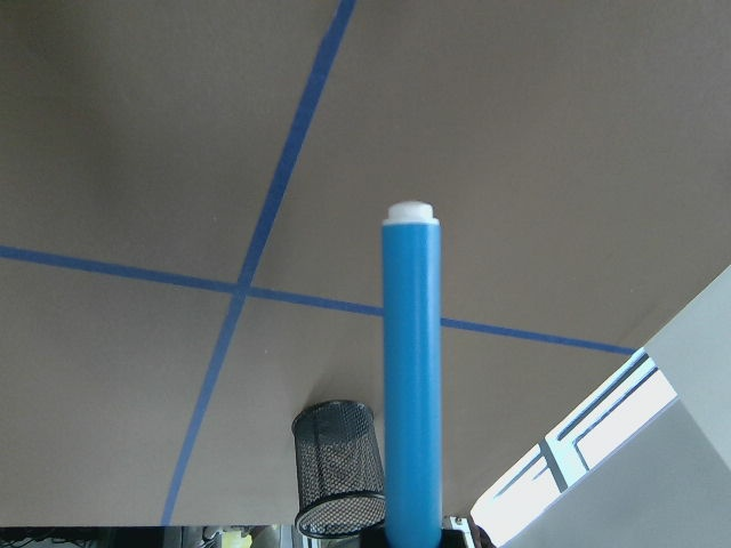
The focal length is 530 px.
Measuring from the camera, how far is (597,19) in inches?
11.64

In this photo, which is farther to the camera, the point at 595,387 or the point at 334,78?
the point at 595,387

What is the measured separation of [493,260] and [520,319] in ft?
0.278

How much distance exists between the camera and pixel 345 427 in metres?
0.500

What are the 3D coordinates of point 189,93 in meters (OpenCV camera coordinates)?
(-0.095, -0.096, 0.283)

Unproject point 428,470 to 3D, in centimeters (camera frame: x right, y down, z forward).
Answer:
(1.4, 4.5, 11.9)

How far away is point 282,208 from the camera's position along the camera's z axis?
0.345 meters

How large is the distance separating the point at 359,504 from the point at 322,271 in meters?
0.241

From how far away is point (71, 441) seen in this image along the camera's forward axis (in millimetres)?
478

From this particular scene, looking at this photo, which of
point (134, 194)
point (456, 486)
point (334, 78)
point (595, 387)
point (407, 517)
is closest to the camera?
point (407, 517)

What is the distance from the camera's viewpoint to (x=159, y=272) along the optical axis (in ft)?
1.194

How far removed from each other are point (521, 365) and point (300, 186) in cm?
30.7

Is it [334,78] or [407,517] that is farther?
[334,78]

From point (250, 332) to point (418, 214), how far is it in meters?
0.330

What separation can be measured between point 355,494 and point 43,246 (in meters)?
0.302

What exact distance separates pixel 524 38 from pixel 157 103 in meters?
0.206

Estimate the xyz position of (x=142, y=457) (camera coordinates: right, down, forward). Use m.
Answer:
(-0.219, 0.182, 0.516)

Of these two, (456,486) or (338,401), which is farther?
(456,486)

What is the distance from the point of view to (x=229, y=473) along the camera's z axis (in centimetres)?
56.5

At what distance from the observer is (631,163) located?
0.372 meters

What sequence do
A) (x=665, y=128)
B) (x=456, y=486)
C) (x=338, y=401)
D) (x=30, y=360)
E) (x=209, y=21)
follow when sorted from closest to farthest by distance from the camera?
(x=209, y=21)
(x=665, y=128)
(x=30, y=360)
(x=338, y=401)
(x=456, y=486)

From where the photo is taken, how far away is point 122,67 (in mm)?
269

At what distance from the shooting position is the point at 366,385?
0.500 metres
